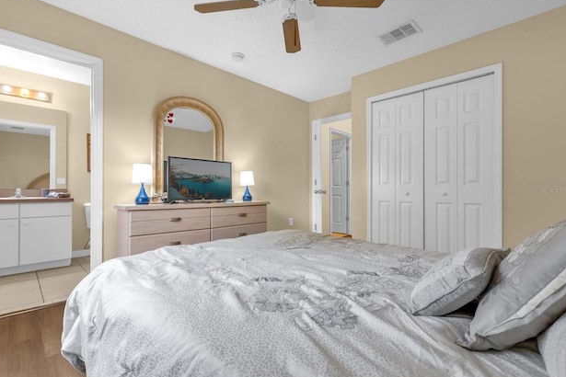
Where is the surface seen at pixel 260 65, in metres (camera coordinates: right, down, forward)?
(-0.29, -1.58, 3.52)

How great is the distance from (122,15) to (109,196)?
171 cm

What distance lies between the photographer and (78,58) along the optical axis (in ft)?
8.35

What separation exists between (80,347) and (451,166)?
3.48 m

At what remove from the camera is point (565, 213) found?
95.4 inches

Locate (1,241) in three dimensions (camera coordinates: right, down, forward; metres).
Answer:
(-3.19, 0.60, 3.06)

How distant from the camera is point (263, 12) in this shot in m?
2.47

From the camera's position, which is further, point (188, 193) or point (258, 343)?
point (188, 193)

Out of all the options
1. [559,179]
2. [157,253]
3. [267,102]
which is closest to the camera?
[157,253]

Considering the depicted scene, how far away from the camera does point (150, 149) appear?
9.87 feet

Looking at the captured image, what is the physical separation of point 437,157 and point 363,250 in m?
2.09

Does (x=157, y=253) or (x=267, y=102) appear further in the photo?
(x=267, y=102)

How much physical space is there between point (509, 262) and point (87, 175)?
4.88m

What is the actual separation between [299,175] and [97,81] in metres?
3.08

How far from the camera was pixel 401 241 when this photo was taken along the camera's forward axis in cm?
344

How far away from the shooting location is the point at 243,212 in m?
3.31

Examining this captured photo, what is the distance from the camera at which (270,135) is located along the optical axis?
4.28 meters

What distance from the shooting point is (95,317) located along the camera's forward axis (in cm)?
100

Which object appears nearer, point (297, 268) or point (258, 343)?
point (258, 343)

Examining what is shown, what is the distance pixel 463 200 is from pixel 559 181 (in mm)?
748

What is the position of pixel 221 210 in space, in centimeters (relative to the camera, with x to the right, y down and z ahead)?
(-70, 24, 308)

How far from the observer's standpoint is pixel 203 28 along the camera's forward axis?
272 cm

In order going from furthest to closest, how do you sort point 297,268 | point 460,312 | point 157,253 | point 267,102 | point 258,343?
point 267,102 → point 157,253 → point 297,268 → point 460,312 → point 258,343
